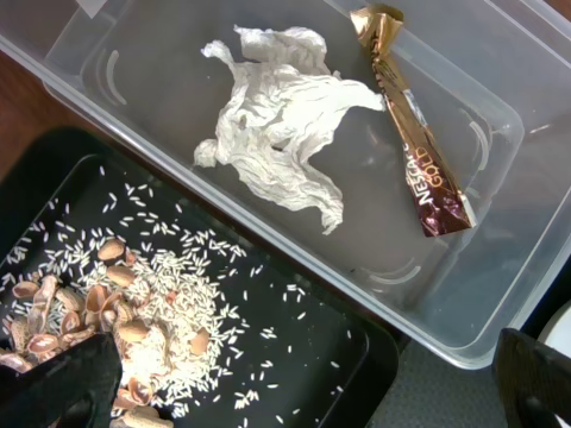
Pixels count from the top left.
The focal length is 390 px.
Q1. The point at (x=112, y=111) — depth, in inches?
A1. 11.1 inches

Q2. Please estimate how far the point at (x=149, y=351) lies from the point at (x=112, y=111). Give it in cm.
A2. 17.0 centimeters

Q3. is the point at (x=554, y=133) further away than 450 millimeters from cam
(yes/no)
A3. no

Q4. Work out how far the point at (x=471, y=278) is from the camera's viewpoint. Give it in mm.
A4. 244 millimeters

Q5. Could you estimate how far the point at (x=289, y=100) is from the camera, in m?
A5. 0.243 meters

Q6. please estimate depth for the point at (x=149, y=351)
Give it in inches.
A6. 10.5 inches

